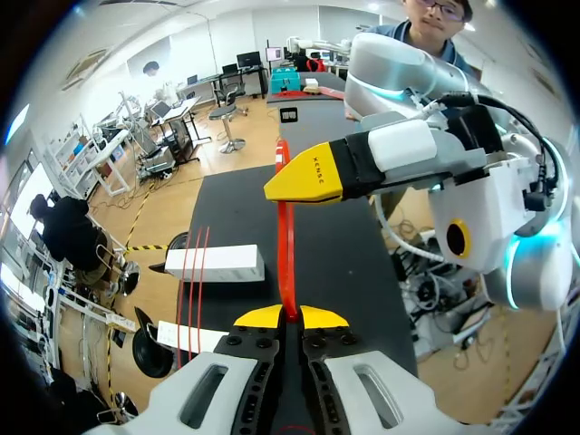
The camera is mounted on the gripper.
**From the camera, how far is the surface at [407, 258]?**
I'd say 1189 mm.

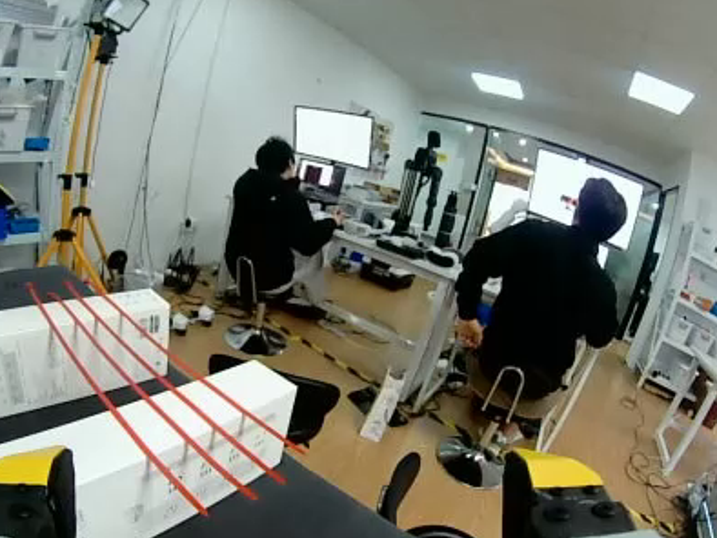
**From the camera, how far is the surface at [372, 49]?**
I'd say 4128 mm.

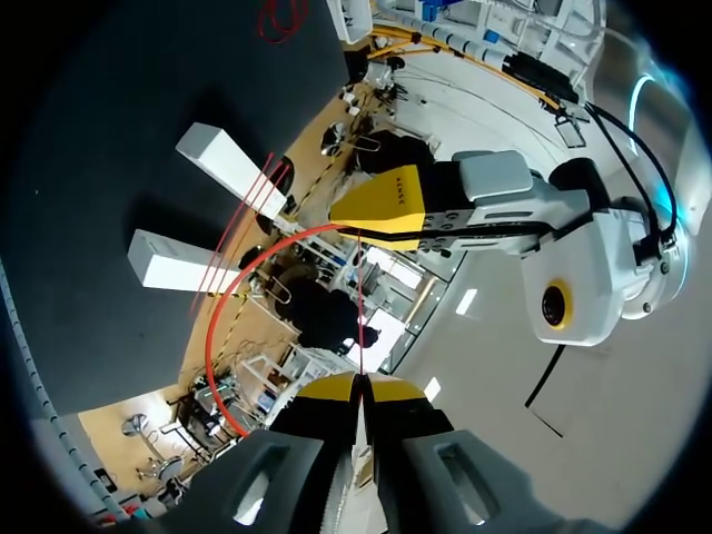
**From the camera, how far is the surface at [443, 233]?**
I'd say 119 mm.

